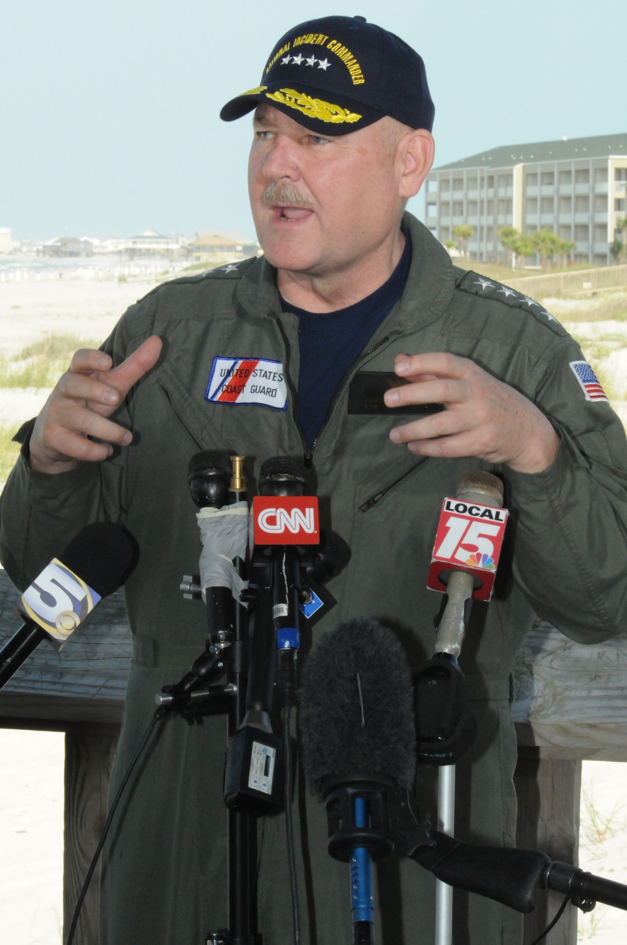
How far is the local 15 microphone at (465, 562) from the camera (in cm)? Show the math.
Edge pixels: (481, 470), (444, 653)
Physical size across the view ≈ 15.3 cm
Apparent size = sqrt((481 - 444)^2 + (653 - 470)^2) = 187 px
Focal length ≈ 2190 px
Distance = focal length * physical size / apparent size = 2190 * 15.3 / 187 = 179.2 cm
